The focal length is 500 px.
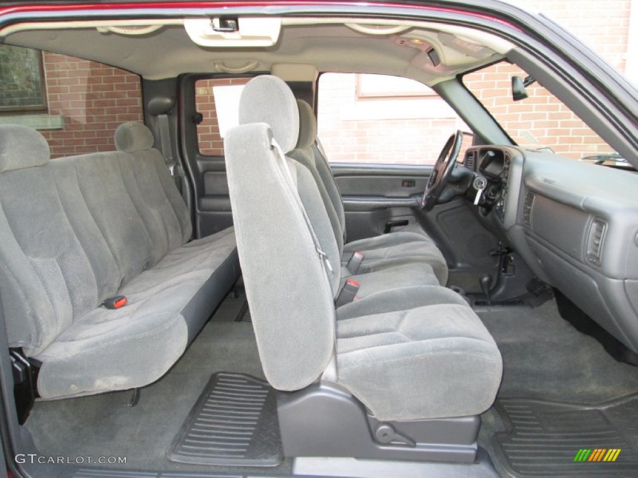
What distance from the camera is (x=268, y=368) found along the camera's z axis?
126 centimetres

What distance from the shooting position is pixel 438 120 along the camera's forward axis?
3.24 metres

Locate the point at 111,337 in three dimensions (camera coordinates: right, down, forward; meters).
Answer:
(-0.64, 0.31, 1.54)

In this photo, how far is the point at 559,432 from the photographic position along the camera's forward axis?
1670 millimetres

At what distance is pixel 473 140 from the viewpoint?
2717 millimetres

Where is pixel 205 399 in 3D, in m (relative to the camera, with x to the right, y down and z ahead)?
(-0.43, 0.61, 1.89)

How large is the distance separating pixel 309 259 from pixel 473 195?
1.45m

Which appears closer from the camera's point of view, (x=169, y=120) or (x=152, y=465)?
(x=152, y=465)

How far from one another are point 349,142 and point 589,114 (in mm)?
2350

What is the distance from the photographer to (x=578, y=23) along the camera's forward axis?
3.08m

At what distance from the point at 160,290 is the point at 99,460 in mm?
655

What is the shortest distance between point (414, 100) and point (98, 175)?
1.99 meters

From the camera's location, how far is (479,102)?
103 inches

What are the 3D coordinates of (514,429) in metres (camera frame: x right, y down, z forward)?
(0.66, 0.65, 1.68)

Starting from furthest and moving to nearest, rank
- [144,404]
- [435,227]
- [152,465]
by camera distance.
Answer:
[435,227] → [144,404] → [152,465]

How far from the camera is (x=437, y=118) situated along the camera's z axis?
3.24 metres

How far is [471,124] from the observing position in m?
2.62

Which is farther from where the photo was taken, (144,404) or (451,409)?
(144,404)

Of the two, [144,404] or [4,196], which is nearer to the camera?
[4,196]

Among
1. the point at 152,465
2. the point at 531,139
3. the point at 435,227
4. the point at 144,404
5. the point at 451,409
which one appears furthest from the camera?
the point at 435,227

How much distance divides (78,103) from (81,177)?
810 millimetres

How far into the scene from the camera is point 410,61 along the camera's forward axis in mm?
2516

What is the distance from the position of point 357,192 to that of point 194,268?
131cm
